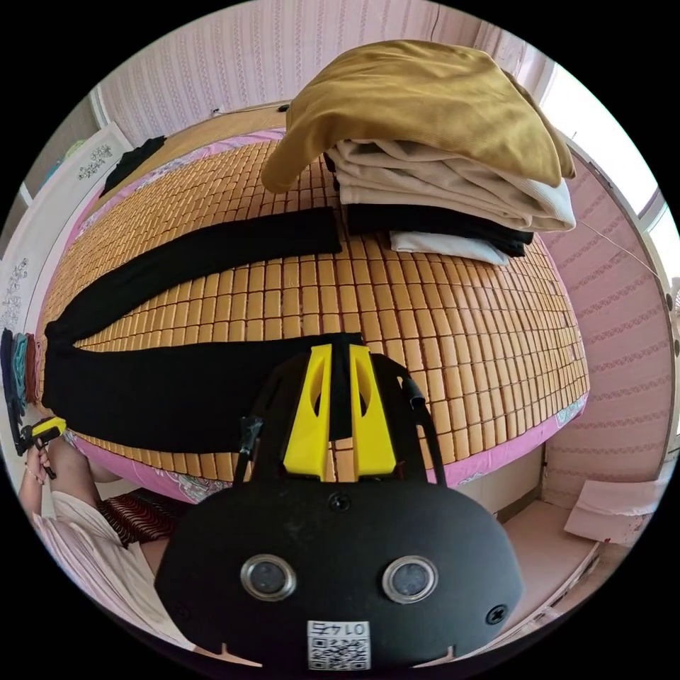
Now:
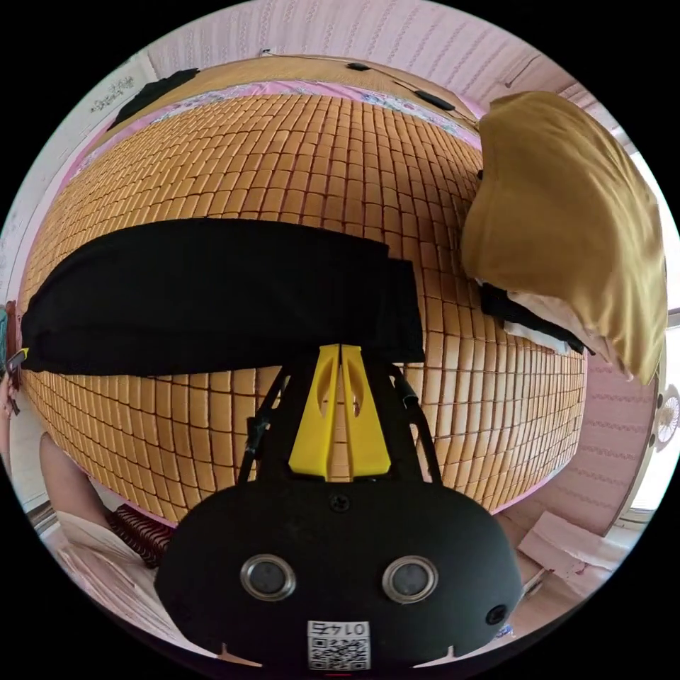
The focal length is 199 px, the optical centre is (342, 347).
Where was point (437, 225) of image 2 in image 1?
[316, 201]
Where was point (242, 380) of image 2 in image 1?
[180, 318]
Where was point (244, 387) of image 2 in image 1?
[180, 322]
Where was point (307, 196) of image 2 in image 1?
[226, 214]
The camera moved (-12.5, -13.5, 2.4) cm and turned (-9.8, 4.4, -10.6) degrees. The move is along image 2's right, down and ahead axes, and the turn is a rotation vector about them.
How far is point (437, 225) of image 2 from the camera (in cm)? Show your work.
Match in image 1: (316, 201)
Lens distortion: too large to triangulate
Depth ≈ 19.6 cm
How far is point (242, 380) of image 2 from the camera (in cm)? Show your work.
Match in image 1: (180, 318)
Lens distortion: too large to triangulate
Depth ≈ 15.1 cm
